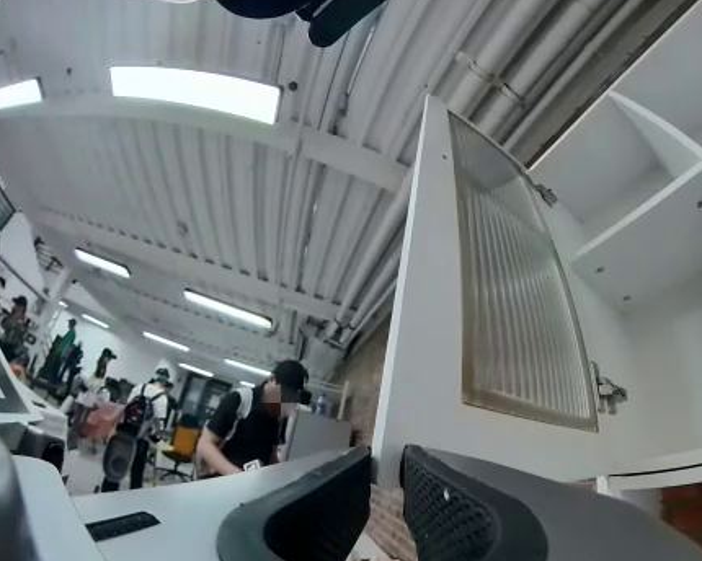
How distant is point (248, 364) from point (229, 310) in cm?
155.8

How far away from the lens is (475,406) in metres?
0.119

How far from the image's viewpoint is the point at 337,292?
2.830m

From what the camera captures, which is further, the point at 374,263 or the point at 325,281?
the point at 325,281

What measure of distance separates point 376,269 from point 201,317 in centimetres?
343.6

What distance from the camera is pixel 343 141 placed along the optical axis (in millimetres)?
1517

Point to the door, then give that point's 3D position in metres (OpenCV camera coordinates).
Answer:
[505, 289], at (0.124, 0.004, 0.178)

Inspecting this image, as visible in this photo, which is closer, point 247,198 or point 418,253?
point 418,253

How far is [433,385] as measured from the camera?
11.9cm

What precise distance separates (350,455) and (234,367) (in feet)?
15.838

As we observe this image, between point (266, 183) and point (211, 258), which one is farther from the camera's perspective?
point (211, 258)

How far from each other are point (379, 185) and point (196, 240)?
2.222 metres

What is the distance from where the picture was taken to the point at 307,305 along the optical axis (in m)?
2.982

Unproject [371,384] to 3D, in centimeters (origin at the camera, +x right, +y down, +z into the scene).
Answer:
(16.7, 89.5, 200.9)

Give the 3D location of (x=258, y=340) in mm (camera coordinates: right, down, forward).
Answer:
(-1610, 985, 4112)

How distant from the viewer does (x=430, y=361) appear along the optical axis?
0.125 metres

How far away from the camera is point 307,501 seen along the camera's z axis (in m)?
0.056

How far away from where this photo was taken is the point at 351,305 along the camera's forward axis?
2.440 metres
